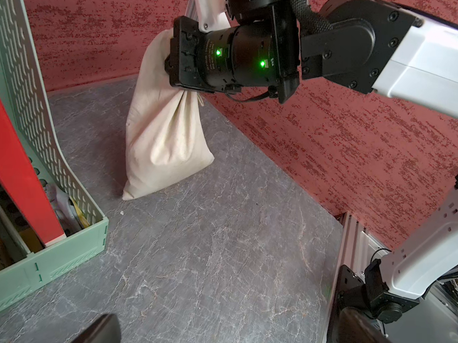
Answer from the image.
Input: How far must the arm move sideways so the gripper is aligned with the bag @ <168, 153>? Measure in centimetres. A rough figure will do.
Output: For the bag @ <168, 153>: 9 centimetres to the left.
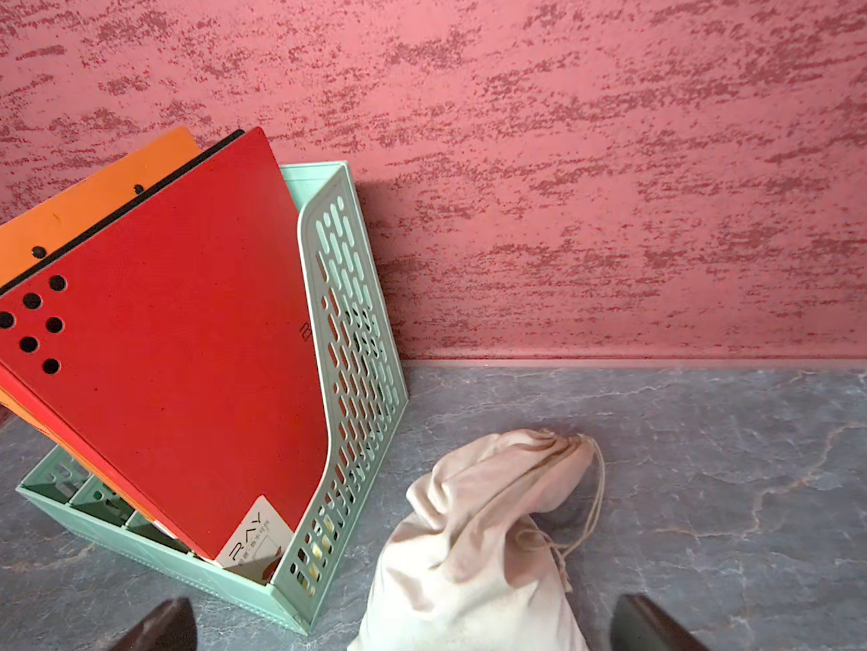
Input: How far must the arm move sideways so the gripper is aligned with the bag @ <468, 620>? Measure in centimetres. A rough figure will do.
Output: For the bag @ <468, 620>: 4 centimetres to the right.
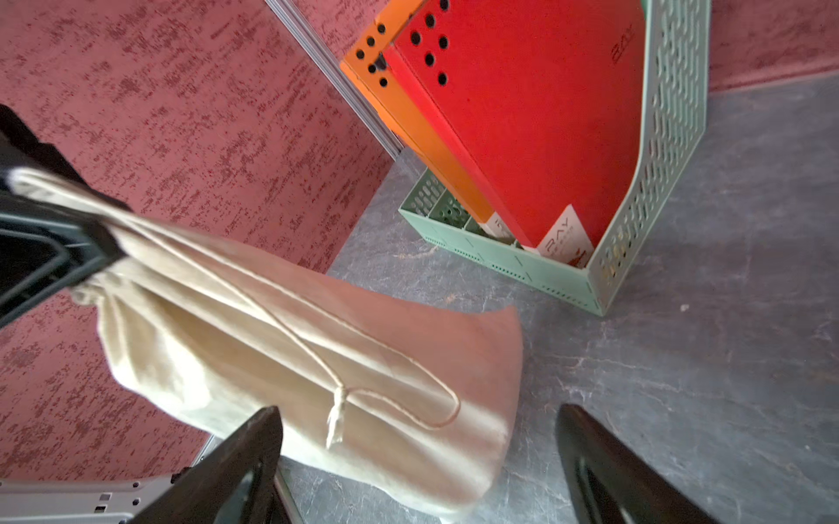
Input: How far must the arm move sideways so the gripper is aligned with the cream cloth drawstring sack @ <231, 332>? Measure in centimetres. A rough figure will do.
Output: For the cream cloth drawstring sack @ <231, 332>: 8 centimetres to the left.
